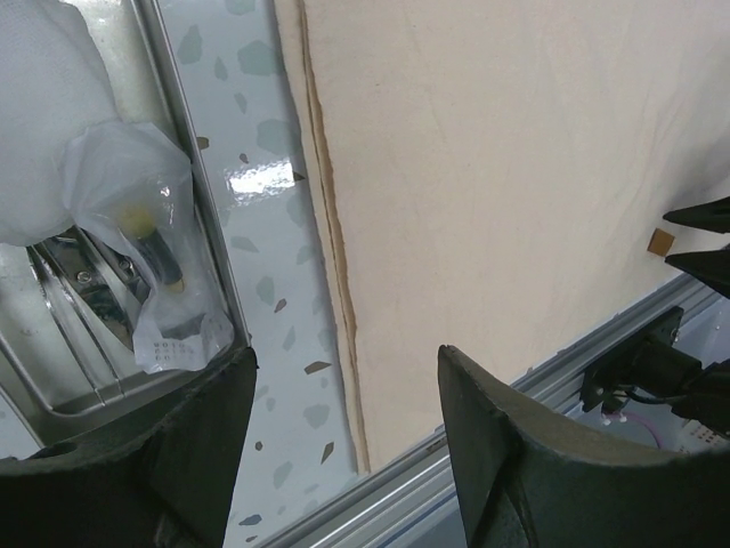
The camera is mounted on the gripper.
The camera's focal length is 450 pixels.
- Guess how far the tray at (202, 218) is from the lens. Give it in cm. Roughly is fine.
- 20 centimetres
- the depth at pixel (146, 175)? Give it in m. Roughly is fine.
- 0.16 metres
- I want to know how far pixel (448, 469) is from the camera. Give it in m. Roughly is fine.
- 0.41 metres
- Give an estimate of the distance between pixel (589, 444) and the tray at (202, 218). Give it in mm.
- 177 millimetres
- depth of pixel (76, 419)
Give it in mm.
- 197 millimetres
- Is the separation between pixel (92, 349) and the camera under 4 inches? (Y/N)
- N
